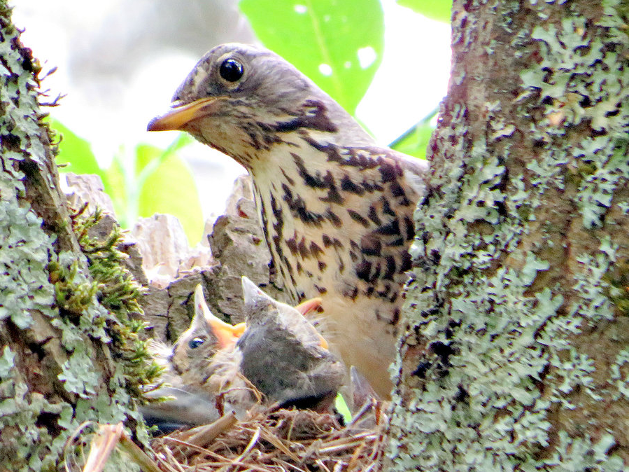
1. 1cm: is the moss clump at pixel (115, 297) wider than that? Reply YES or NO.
YES
